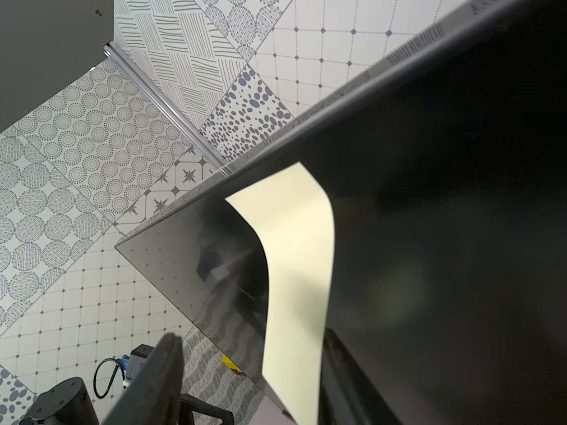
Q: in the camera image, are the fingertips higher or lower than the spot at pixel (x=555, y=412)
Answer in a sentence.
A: In the camera image, the fingertips appear higher than the spot at pixel (x=555, y=412).
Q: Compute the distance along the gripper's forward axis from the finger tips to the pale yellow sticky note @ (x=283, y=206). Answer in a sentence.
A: The fingertips would draw even with the pale yellow sticky note @ (x=283, y=206) after a forward move of 1.3 inches.
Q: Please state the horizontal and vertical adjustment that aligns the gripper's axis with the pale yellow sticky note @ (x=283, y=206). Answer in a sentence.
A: In the end effector's frame, pointing the fingers straight at the pale yellow sticky note @ (x=283, y=206) calls for a shift of 0.5 inches to the right and 1.1 inches up.
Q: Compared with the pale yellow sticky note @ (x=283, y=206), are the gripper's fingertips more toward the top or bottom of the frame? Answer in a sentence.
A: The gripper's fingertips are nearer the bottom of the frame than the pale yellow sticky note @ (x=283, y=206).
